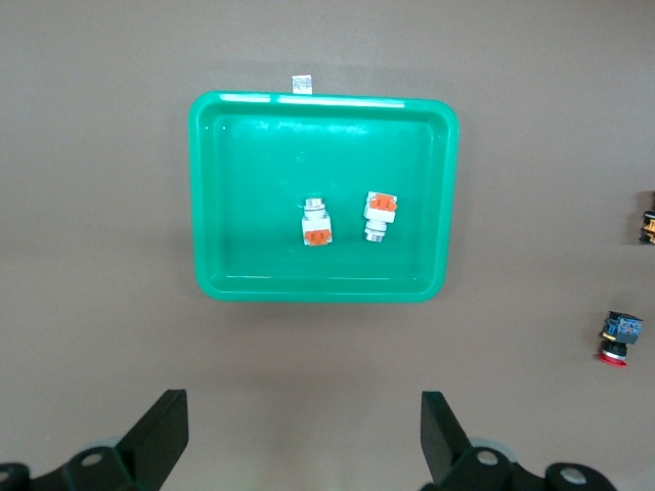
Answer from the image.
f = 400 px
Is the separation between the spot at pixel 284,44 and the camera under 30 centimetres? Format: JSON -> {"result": false}
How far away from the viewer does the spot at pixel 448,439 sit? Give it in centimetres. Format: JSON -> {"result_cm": 11.6}
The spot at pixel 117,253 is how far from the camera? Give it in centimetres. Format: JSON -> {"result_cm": 53.6}
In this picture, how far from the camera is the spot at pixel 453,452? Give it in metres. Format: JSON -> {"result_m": 0.113}
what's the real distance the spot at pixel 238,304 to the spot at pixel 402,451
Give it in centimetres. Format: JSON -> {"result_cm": 36.1}
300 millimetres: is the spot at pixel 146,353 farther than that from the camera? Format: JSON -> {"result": true}
